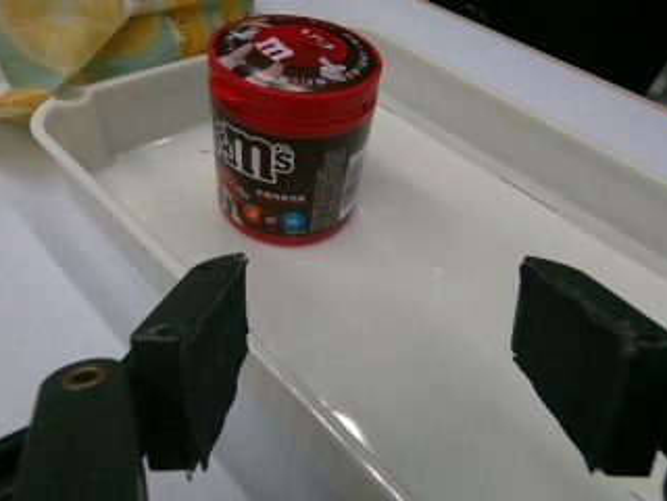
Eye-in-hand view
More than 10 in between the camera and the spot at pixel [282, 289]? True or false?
False.

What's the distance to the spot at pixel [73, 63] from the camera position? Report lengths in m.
Approximately 0.202 m.

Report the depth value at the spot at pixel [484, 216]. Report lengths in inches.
Approximately 9.3 in.

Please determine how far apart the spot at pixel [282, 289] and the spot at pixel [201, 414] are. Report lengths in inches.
Approximately 4.6 in.

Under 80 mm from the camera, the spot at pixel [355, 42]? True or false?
False.

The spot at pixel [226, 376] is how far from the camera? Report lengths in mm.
Approximately 84 mm.

